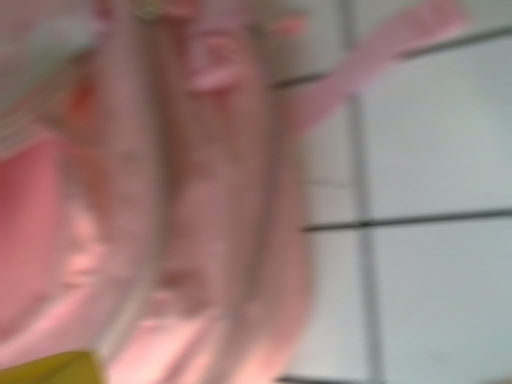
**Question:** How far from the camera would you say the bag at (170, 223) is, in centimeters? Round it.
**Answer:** 21 centimeters.

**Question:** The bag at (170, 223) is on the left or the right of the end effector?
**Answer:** Left.

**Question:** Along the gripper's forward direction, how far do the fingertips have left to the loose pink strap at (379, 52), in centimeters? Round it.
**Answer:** 21 centimeters.

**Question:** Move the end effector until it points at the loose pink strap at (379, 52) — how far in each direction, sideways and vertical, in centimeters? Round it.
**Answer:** Right 5 centimeters, then up 5 centimeters.

